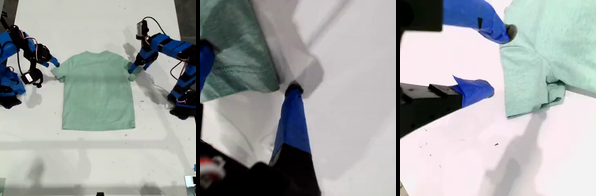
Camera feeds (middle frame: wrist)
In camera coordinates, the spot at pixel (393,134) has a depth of 198 mm.
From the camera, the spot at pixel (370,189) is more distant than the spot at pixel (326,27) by 142 mm.
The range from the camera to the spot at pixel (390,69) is 150 mm.
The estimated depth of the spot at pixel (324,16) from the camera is 131 mm.
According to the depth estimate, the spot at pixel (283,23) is 137 mm from the camera.
